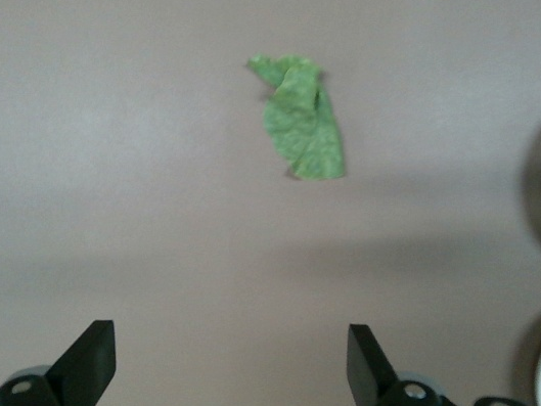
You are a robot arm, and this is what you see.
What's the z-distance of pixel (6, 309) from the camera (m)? roughly 0.426 m
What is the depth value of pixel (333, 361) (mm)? roughly 440 mm
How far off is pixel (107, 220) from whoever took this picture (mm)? roughly 417 mm
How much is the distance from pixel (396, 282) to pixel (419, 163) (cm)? roughly 13.0 cm
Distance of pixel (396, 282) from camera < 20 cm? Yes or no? no
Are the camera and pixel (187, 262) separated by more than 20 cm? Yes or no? yes
